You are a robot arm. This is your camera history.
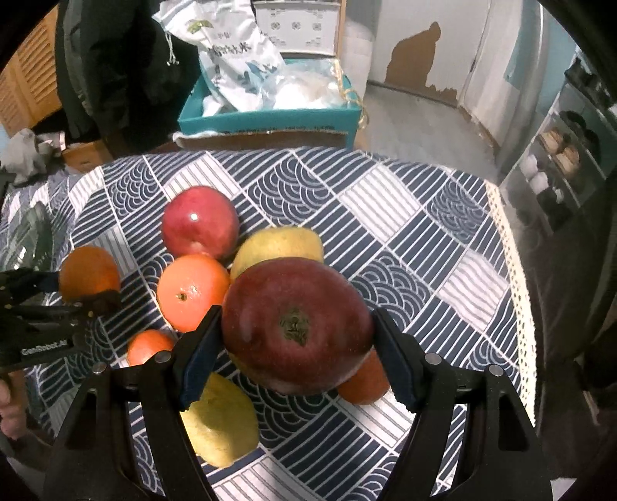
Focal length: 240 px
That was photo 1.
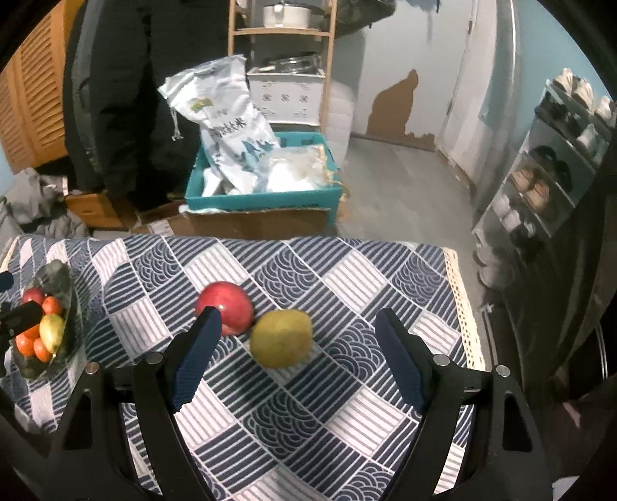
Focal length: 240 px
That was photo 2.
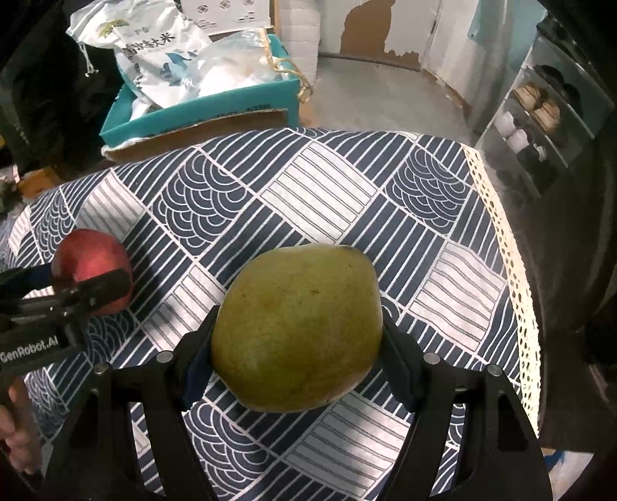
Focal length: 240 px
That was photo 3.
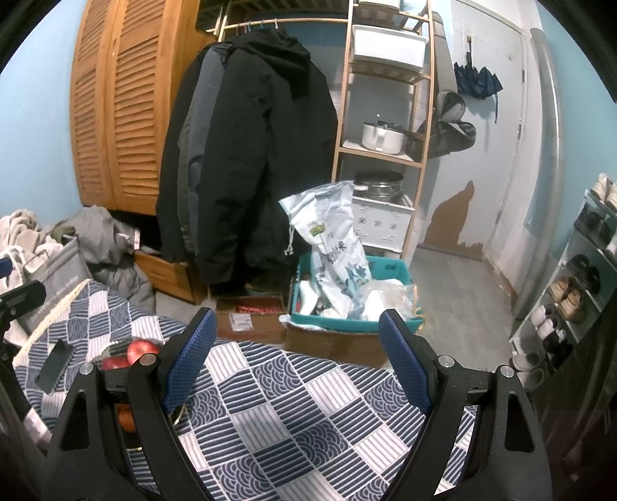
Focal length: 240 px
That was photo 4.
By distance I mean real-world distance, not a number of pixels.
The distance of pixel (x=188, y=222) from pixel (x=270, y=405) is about 52.6 cm.
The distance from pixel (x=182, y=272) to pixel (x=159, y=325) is 46.0 cm.
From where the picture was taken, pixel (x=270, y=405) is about 34.1 cm away.
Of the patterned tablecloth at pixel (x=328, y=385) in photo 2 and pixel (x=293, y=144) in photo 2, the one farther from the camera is pixel (x=293, y=144) in photo 2.
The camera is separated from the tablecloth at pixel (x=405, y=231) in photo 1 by 24.1 cm.
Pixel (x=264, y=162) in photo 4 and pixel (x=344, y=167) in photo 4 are 47.5 cm apart.
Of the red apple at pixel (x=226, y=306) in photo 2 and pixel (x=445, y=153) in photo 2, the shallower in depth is the red apple at pixel (x=226, y=306) in photo 2.
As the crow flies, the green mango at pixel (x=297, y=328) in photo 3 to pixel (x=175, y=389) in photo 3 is 4.8 cm.
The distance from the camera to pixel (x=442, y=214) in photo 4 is 143.7 cm.
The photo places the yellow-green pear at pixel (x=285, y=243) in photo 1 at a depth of 17.1 cm.
